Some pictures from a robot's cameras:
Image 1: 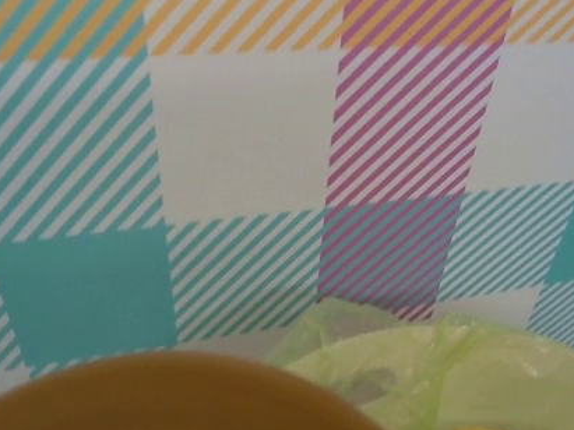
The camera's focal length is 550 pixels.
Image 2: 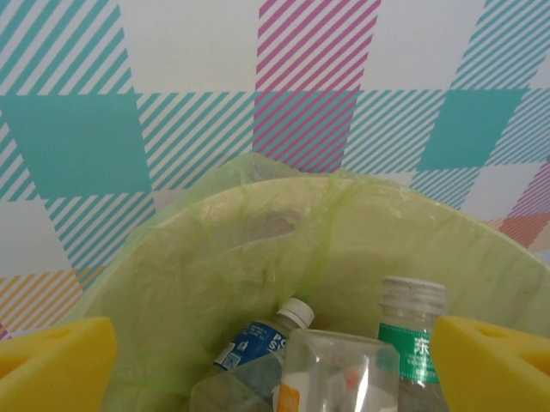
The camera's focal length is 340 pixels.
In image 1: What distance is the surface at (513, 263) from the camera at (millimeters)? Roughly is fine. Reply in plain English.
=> It's about 373 millimeters away.
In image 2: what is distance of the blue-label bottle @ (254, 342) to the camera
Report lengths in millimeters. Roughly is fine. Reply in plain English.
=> 263 millimeters.
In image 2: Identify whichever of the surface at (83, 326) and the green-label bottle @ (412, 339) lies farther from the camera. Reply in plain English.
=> The green-label bottle @ (412, 339), it's more distant.
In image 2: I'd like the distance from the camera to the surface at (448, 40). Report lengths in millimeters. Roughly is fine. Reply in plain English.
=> Roughly 267 millimeters.
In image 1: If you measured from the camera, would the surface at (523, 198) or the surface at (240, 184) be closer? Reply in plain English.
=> It looks like the surface at (240, 184) is nearer.
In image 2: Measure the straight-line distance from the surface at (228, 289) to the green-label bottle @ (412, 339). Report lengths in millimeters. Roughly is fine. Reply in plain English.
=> About 142 millimeters apart.
